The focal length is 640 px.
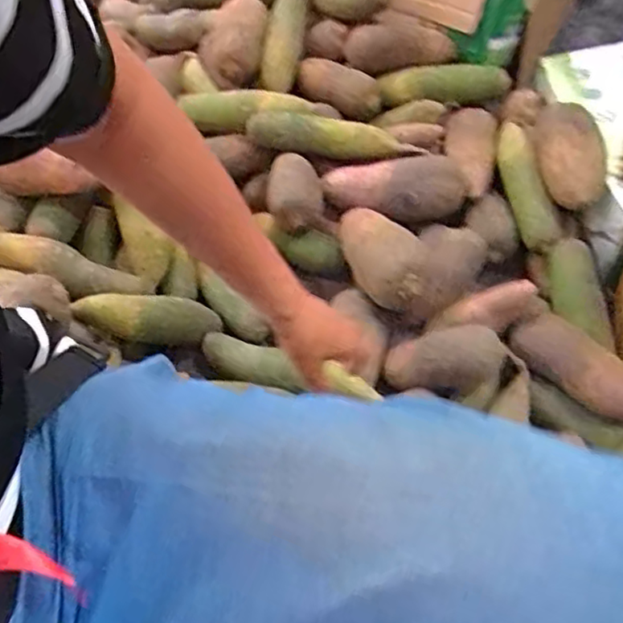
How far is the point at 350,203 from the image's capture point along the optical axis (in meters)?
0.892

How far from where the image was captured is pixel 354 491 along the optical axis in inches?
8.89

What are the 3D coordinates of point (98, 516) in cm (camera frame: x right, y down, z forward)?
(-10.8, 10.4, 31.6)

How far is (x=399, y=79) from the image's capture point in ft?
3.294

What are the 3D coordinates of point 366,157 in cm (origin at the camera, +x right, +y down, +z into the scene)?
(7.7, -21.2, 91.3)

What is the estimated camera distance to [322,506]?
0.230 meters

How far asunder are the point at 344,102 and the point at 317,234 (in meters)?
0.219

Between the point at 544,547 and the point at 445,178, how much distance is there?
2.471ft

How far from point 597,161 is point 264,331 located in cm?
45.8

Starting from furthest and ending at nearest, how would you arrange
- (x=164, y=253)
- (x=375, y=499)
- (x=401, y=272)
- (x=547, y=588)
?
(x=164, y=253), (x=401, y=272), (x=375, y=499), (x=547, y=588)

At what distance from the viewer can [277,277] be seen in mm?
487

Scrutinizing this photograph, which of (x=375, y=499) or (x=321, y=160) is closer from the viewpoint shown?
(x=375, y=499)

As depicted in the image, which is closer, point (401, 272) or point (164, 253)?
point (401, 272)

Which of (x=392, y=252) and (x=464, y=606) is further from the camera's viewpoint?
(x=392, y=252)

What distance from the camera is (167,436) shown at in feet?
0.965

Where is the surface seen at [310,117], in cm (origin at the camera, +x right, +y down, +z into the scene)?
(-0.2, -26.7, 91.0)

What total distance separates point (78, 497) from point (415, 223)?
0.654 m

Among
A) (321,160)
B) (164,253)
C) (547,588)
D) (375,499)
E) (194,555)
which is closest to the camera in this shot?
(547,588)

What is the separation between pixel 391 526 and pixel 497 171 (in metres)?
0.779

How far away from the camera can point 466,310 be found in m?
0.772

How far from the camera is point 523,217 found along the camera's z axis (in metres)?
0.847

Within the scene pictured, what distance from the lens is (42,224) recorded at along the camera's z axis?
777mm

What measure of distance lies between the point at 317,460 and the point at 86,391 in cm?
17.5
